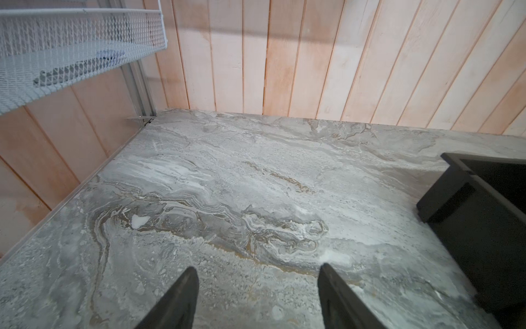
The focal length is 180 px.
<question>Sideways adjustment for the black bin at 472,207? A rough figure will do. Reply in plain English.</question>
<answer>I'd say 0.22 m right.</answer>
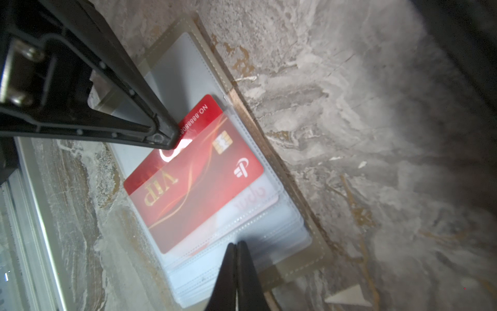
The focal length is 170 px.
<question>Sideways adjustment for the red VIP credit card at 195,180? A rough figure will do. Reply in plain English.</question>
<answer>I'd say 0.02 m left.</answer>
